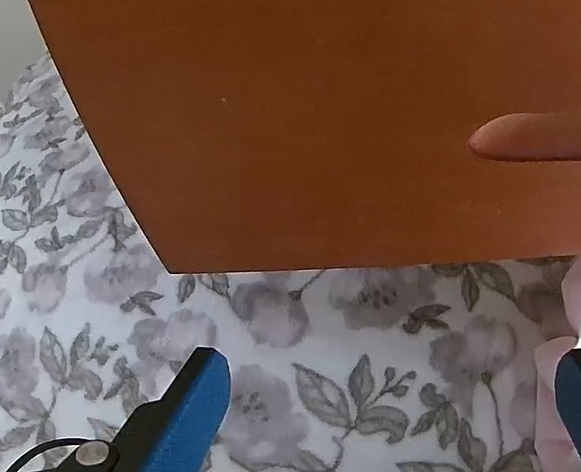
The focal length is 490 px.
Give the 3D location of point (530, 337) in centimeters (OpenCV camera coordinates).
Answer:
(16.2, 7.1, 29.6)

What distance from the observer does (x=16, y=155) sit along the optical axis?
54.1 centimetres

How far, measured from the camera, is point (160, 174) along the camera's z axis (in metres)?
0.178

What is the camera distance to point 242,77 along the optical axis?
0.142 m

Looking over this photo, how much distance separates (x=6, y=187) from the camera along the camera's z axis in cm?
50.5

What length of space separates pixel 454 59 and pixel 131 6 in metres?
0.096

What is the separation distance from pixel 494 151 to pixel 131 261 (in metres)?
0.325

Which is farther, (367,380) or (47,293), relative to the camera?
(47,293)

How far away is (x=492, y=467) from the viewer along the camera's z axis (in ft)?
0.820

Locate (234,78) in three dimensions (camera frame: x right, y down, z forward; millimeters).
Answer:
(-18, -48, 142)

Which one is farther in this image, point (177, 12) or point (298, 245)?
point (298, 245)

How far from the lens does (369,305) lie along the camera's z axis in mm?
338

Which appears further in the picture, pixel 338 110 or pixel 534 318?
pixel 534 318

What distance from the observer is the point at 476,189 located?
0.169 metres

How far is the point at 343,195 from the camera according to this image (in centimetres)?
17.9

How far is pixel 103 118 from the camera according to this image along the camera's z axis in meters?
0.158

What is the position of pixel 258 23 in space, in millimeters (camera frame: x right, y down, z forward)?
(-11, -59, 127)

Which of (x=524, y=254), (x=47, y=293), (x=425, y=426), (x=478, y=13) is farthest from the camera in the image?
(x=47, y=293)

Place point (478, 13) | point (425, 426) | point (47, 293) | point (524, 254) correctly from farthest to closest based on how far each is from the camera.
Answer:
point (47, 293)
point (425, 426)
point (524, 254)
point (478, 13)

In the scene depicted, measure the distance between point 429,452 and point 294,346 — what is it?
11.6 cm

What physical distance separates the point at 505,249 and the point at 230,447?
211 millimetres

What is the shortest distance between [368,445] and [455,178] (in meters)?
0.187

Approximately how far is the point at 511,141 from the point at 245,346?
24.0cm
